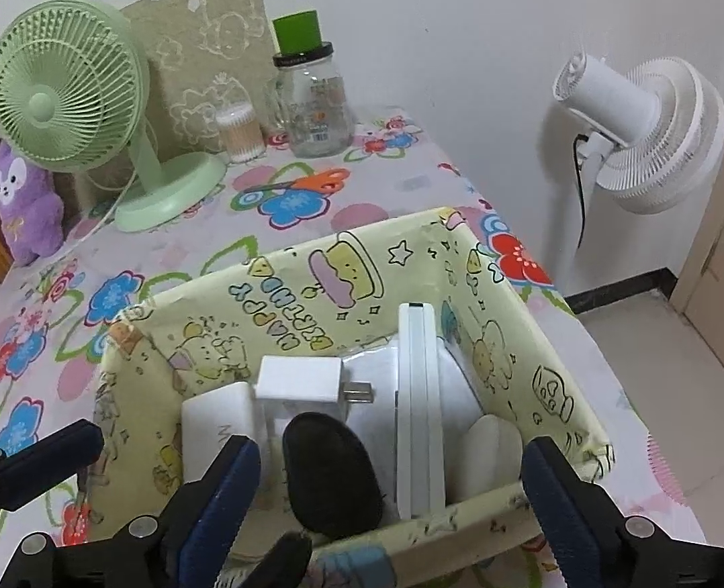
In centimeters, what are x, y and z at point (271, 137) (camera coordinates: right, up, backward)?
(-13.9, 24.0, -59.0)

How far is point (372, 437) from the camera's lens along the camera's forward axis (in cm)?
22.4

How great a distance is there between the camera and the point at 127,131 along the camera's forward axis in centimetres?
37.4

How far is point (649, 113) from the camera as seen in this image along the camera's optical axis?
46.9 centimetres

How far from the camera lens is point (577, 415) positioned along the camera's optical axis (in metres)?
0.123

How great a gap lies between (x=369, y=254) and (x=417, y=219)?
0.103 feet

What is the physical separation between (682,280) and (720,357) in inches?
10.87

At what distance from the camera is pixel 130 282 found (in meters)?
0.393

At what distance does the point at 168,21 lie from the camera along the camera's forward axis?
44.4 cm

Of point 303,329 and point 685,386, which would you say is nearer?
point 303,329

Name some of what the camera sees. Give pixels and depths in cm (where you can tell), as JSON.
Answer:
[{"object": "purple plush toy", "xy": [27, 197]}, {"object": "yellow cartoon-print storage box", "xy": [285, 284], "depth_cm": 21.6}, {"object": "white floor fan", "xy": [649, 129], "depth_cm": 47.9}, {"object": "green desk fan", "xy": [63, 82]}]

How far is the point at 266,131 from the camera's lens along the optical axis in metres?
0.588

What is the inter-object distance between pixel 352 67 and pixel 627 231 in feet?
2.767

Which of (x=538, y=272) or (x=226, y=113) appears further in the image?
(x=226, y=113)

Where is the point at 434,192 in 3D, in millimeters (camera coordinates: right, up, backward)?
(72, 102, -402)

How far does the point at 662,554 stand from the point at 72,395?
404 millimetres

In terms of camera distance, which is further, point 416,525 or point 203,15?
point 203,15

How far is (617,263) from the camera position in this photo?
103.5cm
